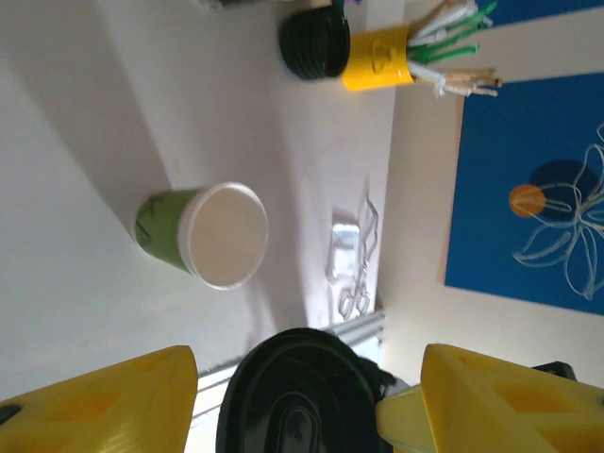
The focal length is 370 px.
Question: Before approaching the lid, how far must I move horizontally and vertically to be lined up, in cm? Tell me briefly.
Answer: 0.2 cm to the left and 7.6 cm down.

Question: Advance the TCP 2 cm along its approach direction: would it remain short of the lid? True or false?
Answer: True.

